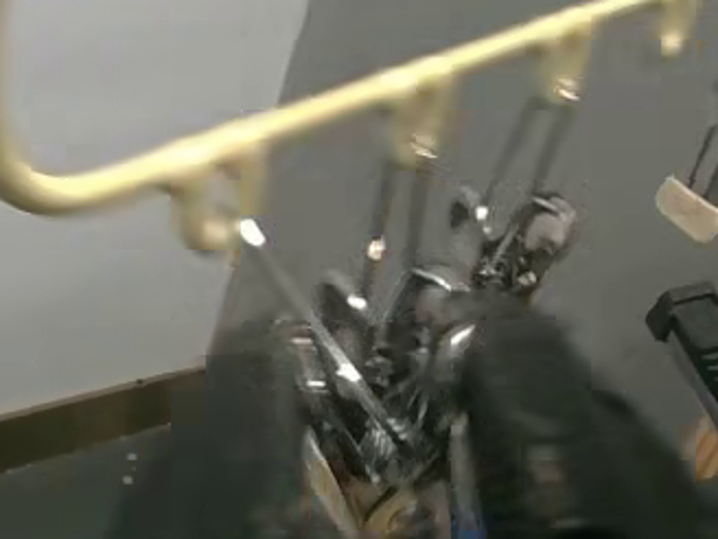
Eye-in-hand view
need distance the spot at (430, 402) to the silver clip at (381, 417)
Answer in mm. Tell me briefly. 7 millimeters
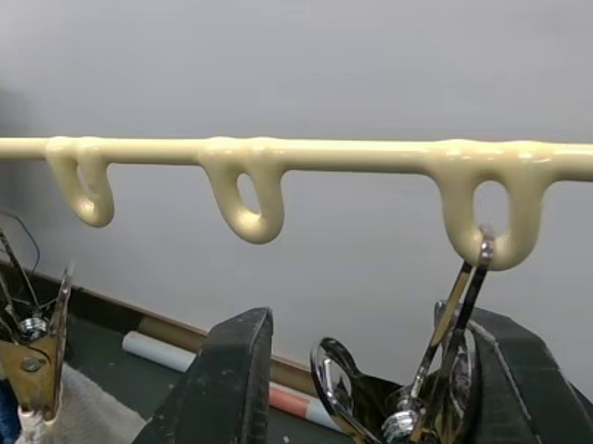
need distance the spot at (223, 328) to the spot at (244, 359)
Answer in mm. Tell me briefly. 13 millimeters
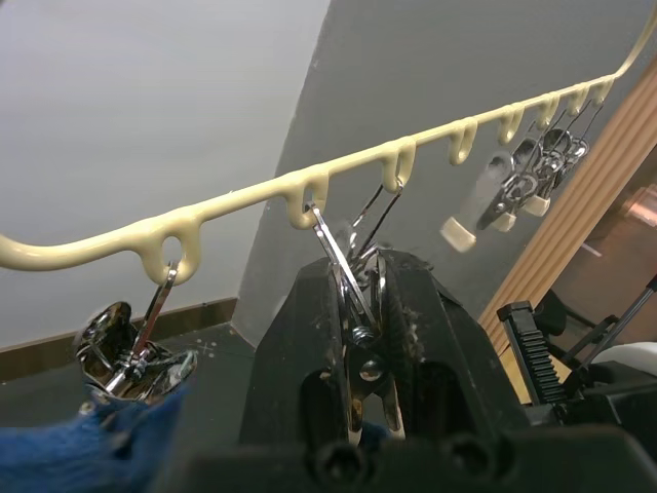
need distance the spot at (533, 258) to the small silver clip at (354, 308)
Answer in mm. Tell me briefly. 418 millimeters
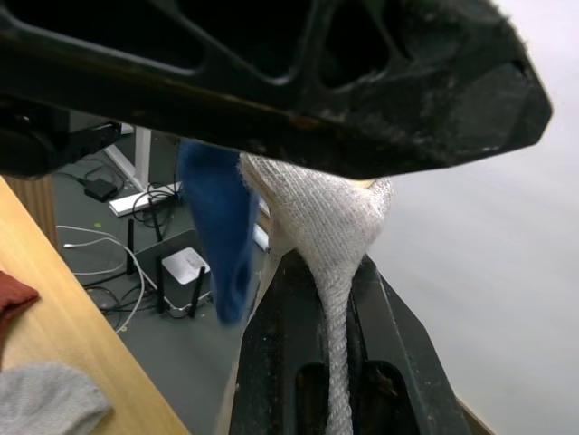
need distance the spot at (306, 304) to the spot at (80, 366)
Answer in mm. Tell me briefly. 222 millimeters
